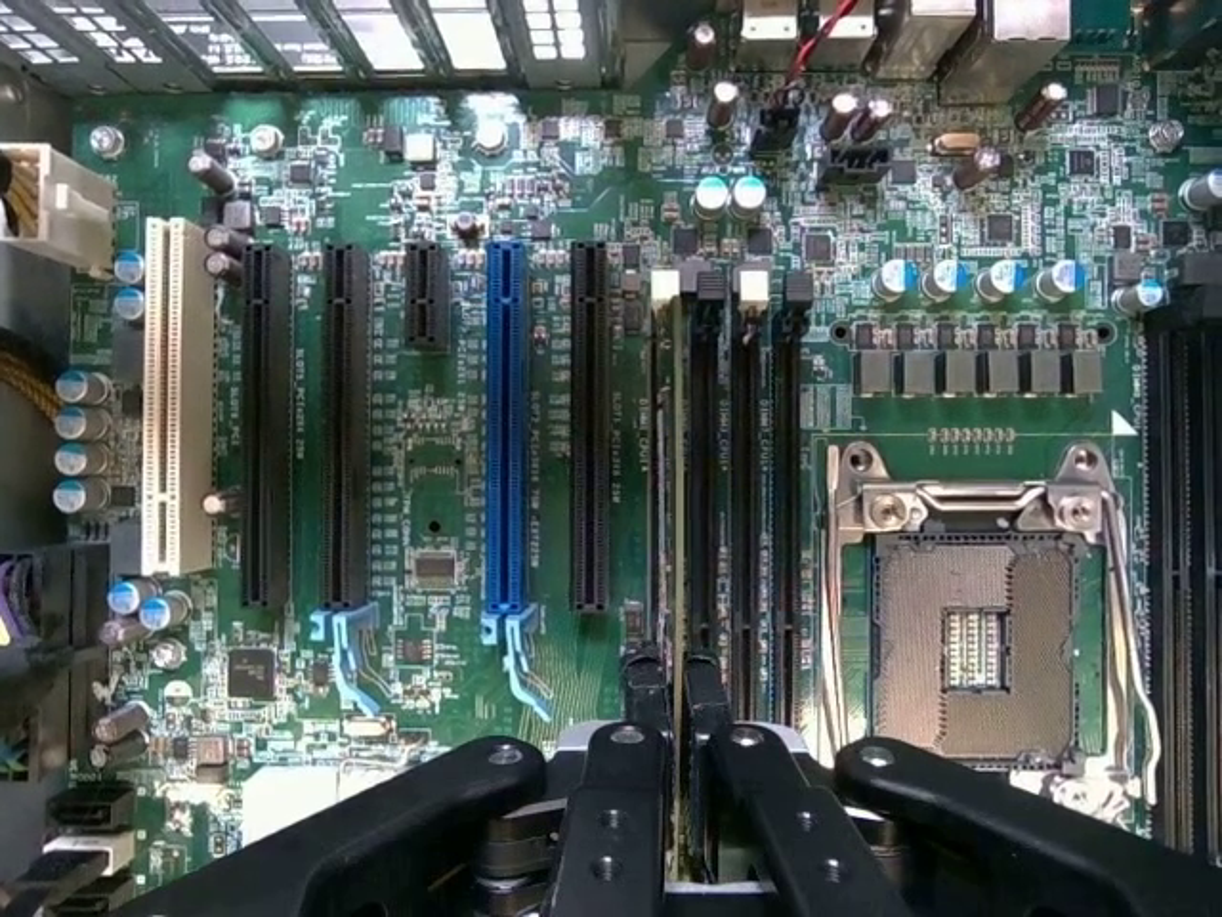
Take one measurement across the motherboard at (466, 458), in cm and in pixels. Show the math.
Real size ≈ 27.2 cm
Opposite edges: (64, 480), (1142, 422)
Size in pixels = √((1142 − 64)² + (480 − 422)²) = 1080 px
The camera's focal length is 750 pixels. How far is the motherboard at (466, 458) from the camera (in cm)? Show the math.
Depth = focal length × real size ÷ size in pixels = 750 × 27.2 ÷ 1080 = 18.9 cm
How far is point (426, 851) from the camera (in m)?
0.09
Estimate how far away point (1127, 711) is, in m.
0.18
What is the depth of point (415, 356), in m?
0.19
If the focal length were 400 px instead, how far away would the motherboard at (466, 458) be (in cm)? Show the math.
Depth = focal length × real size ÷ size in pixels = 400 × 27.2 ÷ 1080 = 10.1 cm
